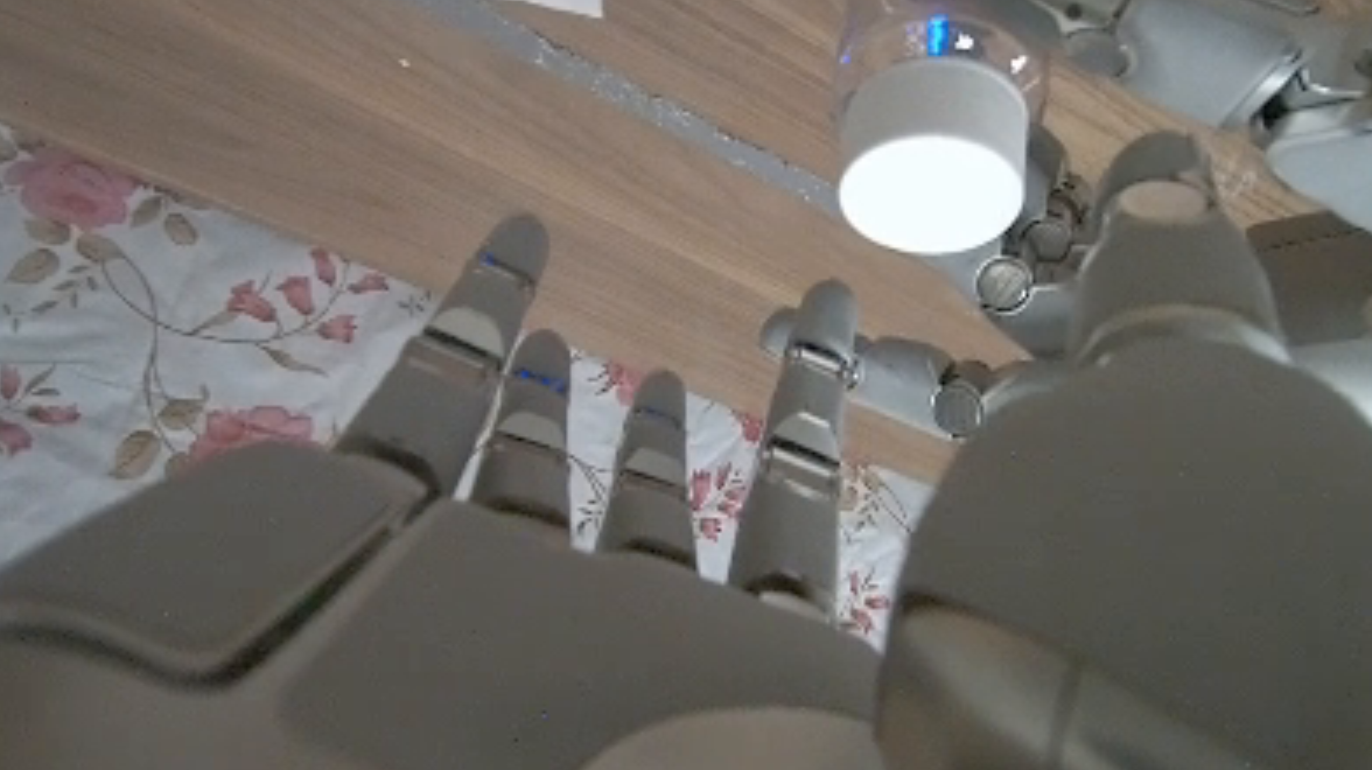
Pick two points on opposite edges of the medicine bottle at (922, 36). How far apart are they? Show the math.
True size ≈ 4.4 cm
Edges: (841, 36), (1058, 36)
Size in the image = 1058 − 841 = 217 px
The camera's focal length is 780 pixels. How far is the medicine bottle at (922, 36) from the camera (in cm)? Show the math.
Depth = focal length × true size / size in the image = 780 × 4.4 / 217 = 15.8 cm
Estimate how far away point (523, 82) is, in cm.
35.6
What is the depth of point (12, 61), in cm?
40.3
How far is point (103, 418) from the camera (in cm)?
45.3
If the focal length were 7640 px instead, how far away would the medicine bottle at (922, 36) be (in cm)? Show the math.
Depth = focal length × true size / size in the image = 7640 × 4.4 / 217 = 154.9 cm
